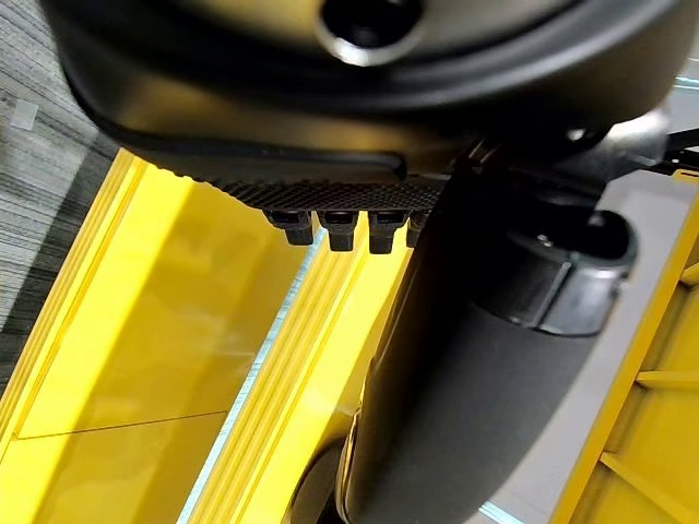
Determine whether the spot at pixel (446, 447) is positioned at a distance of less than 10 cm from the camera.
Yes
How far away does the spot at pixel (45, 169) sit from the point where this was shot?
Estimated at 55.2 cm.
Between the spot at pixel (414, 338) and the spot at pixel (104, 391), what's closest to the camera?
Should be the spot at pixel (414, 338).
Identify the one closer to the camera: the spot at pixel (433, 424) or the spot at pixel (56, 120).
Should be the spot at pixel (433, 424).
